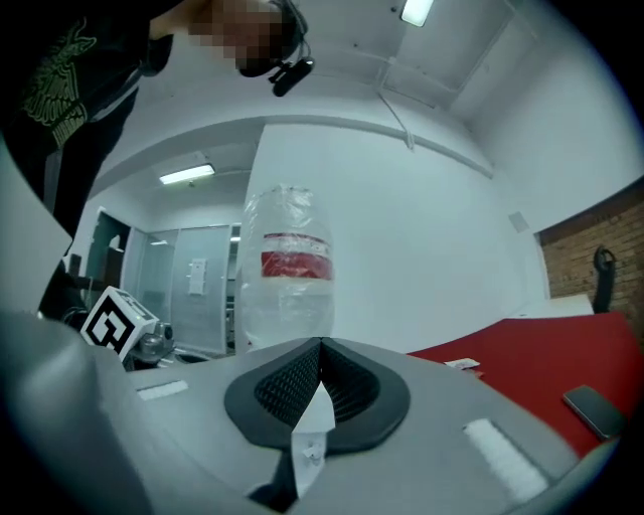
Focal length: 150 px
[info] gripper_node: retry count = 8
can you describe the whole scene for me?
a gripper with dark, textured fingers is in the foreground, with a clear plastic item with a red band standing just beyond it. a person in dark clothes leans in at the upper left, and a red surface with a dark flat object on it is at the right. behind it all are white walls, ceiling lights and a bit of brick wall.
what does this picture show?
it's a wide-angle view from a gripper in a white-walled room, facing a clear plastic item with a red band while someone stands nearby.
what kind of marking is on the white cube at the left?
a black and white square marker pattern
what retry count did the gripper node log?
the gripper node logged a retry count of 8.
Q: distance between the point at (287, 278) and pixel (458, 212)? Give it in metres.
1.013
